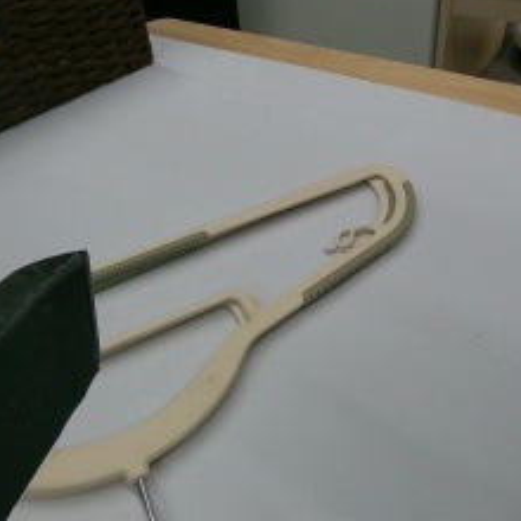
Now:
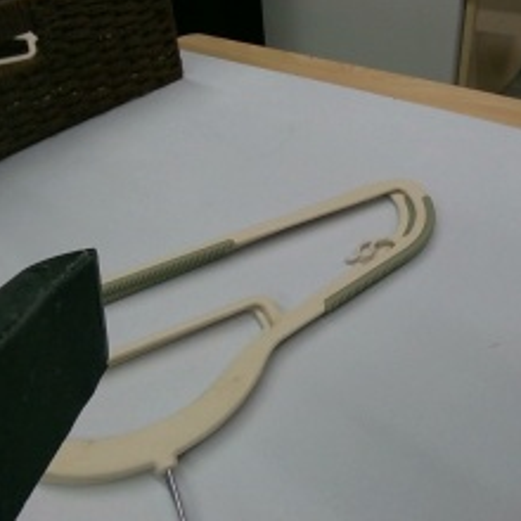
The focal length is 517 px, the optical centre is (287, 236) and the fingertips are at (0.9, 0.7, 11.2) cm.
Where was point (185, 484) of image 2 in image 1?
[158, 492]
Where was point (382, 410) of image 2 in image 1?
[365, 407]
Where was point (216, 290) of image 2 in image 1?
[190, 284]
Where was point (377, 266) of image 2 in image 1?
[357, 255]
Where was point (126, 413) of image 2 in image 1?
[96, 418]
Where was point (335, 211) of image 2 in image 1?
[312, 199]
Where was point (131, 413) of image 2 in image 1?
[101, 417]
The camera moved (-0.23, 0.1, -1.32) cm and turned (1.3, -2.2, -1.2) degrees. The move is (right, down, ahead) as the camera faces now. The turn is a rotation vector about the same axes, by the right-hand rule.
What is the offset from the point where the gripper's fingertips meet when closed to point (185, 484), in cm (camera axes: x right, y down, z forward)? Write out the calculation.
Match in image 1: (158, 492)
Lens distortion: small
Without the rotation = (158, 492) rotated by (-1.3, 2.2, 1.2) degrees = (172, 502)
Shift in y = 502 - 484 = 18 px
Pixels from centre = 502 - 236 = 266 px
Depth = (focal length * move down - pixels from centre * move ahead) / shift = (517 * 0.1 - 266 * (-1.32)) / 18 = (51.7 - (-351.12)) / 18 = 402.82 / 18 = 22.4 cm
Right of the camera = (x - centre x) * depth / focal length = (185 - 287) * 22.4 / 517 = -4.4 cm
Down from the camera = (y - centre y) * depth / focal length = (484 - 236) * 22.4 / 517 = 10.7 cm
Offset = (right, down, depth) - fingertips = (-4.4, 10.7, 22.4) - (0.9, 0.7, 11.2) = (-5.3, 10.0, 11.2) cm
Is that point where the fingertips would close? no
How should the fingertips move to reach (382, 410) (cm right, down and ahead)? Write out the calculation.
Match in image 1: (365, 407)
Lens distortion: small
Without the rotation = (365, 407) rotated by (-1.3, 2.2, 1.2) degrees = (382, 423)
Shift in y = 423 - 410 = 13 px
Pixels from centre = 423 - 236 = 187 px
Depth = (focal length * move down - pixels from centre * move ahead) / shift = (517 * 0.1 - 187 * (-1.32)) / 13 = (51.7 - (-246.84)) / 13 = 298.54 / 13 = 23.0 cm
Right of the camera = (x - centre x) * depth / focal length = (382 - 287) * 23.0 / 517 = 4.2 cm
Down from the camera = (y - centre y) * depth / focal length = (410 - 236) * 23.0 / 517 = 7.7 cm
Offset = (right, down, depth) - fingertips = (4.2, 7.7, 23.0) - (0.9, 0.7, 11.2) = (3.3, 7.0, 11.8) cm
Is that point where the fingertips would close? no
